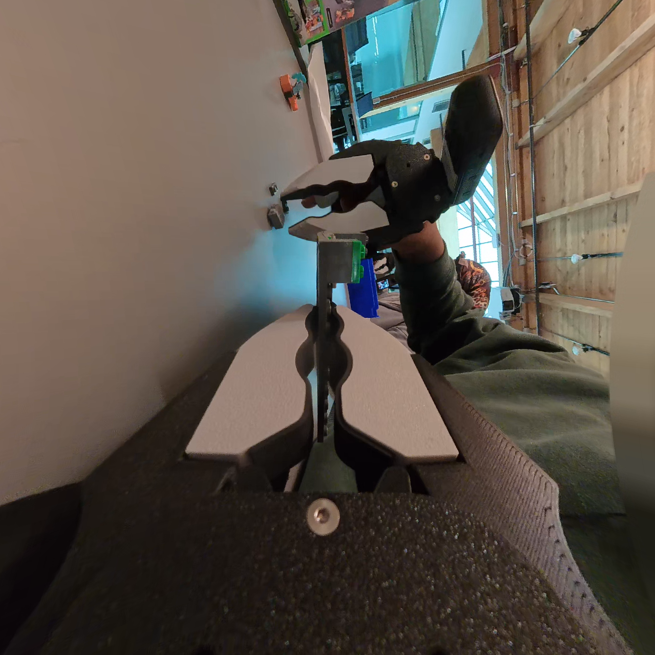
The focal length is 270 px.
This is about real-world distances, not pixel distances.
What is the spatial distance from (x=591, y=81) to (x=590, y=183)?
108.1cm

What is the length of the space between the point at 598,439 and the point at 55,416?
0.33 m

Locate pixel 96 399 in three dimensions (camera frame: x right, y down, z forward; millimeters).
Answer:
(-75, 23, 90)

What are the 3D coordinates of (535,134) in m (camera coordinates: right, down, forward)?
(3.092, -2.864, 4.086)

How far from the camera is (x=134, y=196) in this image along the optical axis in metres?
0.11

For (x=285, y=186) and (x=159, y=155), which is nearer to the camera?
(x=159, y=155)

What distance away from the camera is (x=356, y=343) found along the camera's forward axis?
100mm

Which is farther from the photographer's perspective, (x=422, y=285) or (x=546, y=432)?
(x=422, y=285)

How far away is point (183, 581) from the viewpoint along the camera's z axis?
0.04 meters

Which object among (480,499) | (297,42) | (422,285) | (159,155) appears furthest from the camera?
(297,42)

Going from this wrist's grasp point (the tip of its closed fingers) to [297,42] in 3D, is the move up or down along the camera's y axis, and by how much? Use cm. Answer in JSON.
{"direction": "up", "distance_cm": 51.6}

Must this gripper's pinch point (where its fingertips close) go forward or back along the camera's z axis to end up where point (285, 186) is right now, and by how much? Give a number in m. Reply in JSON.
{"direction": "forward", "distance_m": 0.176}

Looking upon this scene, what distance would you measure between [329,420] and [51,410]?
0.28 metres

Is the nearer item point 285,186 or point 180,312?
point 180,312

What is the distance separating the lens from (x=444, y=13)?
461.0 cm

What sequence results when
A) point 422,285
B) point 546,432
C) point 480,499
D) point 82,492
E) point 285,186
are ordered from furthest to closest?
point 422,285
point 285,186
point 546,432
point 82,492
point 480,499

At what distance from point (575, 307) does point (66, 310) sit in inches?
187.40

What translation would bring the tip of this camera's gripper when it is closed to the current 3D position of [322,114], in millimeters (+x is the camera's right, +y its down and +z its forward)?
(-8, -397, 380)

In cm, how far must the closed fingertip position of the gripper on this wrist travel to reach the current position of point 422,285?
30.9

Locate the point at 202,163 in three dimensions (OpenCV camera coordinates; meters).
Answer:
(-0.075, -0.099, 0.166)

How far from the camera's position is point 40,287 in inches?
3.11

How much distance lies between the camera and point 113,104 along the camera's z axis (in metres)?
0.11

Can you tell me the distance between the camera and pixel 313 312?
120 mm

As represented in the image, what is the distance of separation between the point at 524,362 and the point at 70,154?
0.42 metres

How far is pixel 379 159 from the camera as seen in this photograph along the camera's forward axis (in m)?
0.26

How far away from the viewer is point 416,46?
4.91 meters

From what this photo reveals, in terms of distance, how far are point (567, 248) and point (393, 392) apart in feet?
17.44
